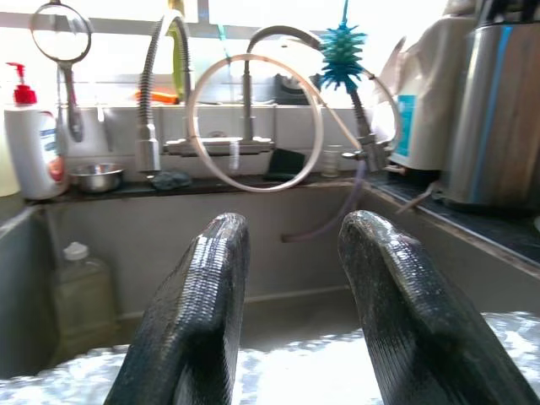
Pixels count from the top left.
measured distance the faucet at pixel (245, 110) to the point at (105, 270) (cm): 34
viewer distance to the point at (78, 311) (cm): 51
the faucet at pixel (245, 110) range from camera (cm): 56
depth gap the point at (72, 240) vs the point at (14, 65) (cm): 8
